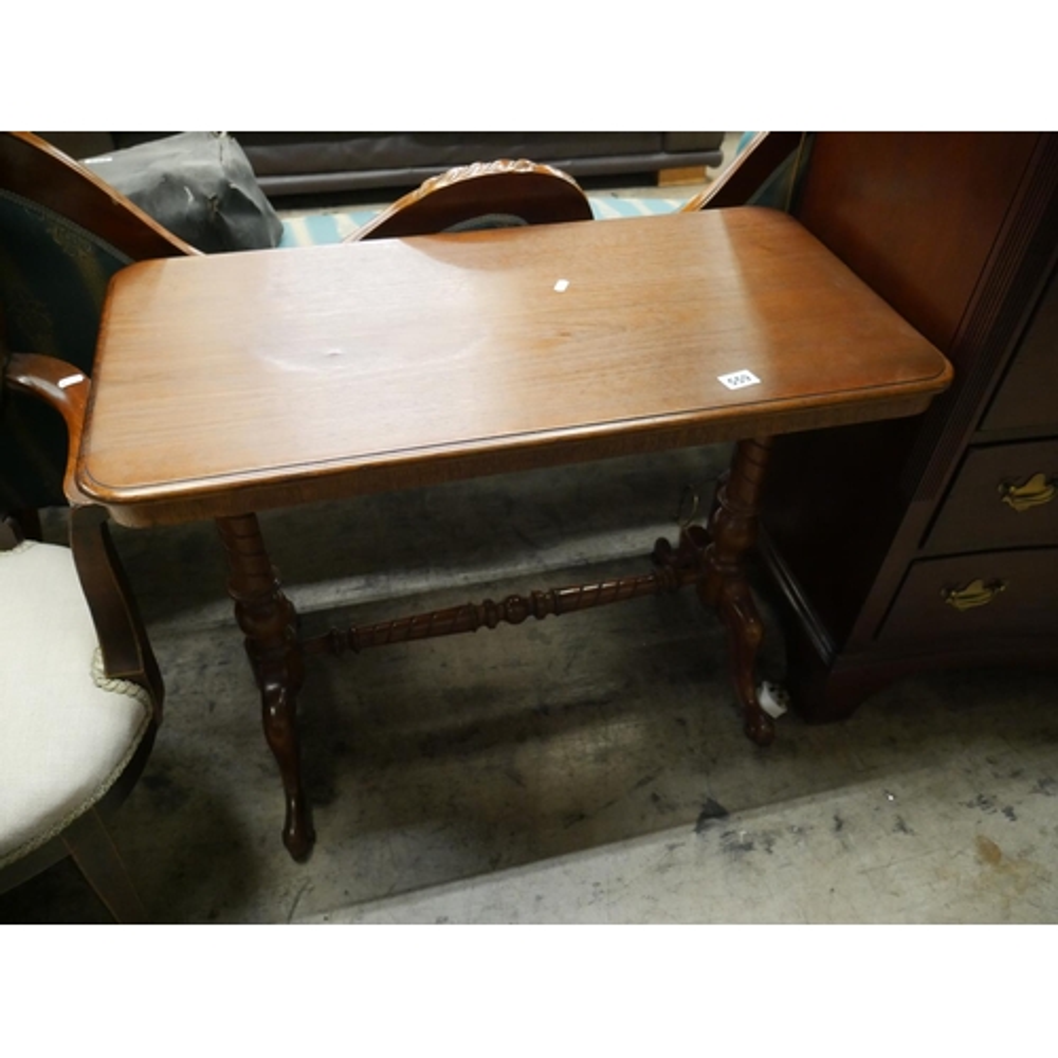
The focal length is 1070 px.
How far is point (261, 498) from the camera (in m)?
1.270
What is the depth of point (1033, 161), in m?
1.331
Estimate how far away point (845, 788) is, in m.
1.849
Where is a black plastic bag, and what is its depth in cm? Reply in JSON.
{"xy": [195, 191], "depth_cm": 190.0}
